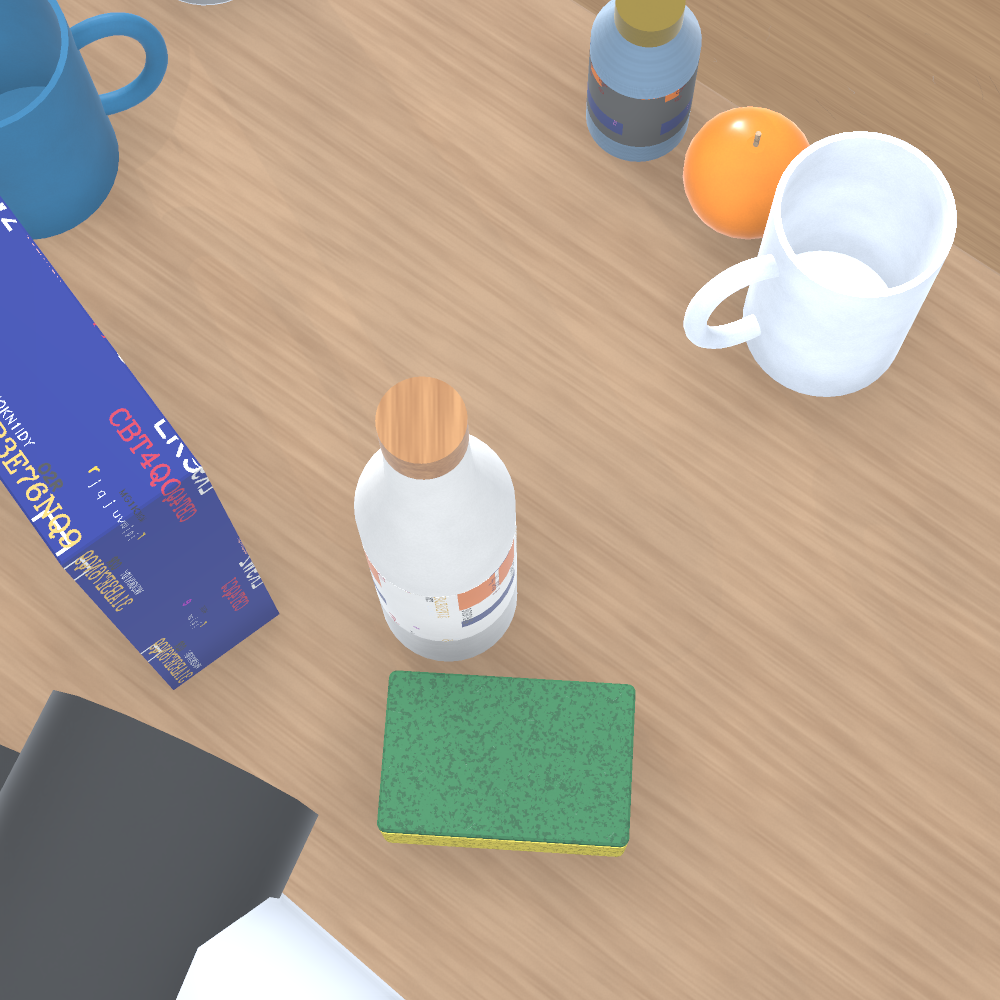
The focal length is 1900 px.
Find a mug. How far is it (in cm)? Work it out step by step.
Location: (850, 240)
Edge pixels: (766, 225), (921, 305)
Apparent size = √((921 - 766)² + (305 - 225)²) = 174 px
True size ≈ 7.3 cm
Depth = focal length × true size / apparent size = 1900 × 7.3 / 174 = 79.7 cm
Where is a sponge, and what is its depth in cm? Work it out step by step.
Location: (507, 763)
Edge pixels: (383, 755), (631, 771)
Apparent size = √((631 - 383)² + (771 - 755)²) = 249 px
True size ≈ 10.1 cm
Depth = focal length × true size / apparent size = 1900 × 10.1 / 249 = 77.1 cm
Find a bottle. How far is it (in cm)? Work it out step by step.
Location: (642, 77)
Edge pixels: (588, 76), (694, 83)
Apparent size = √((694 - 588)² + (83 - 76)²) = 106 px
True size ≈ 4.8 cm
Depth = focal length × true size / apparent size = 1900 × 4.8 / 106 = 86.0 cm
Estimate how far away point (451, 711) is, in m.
0.779
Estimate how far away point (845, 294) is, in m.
0.752
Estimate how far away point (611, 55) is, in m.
0.826
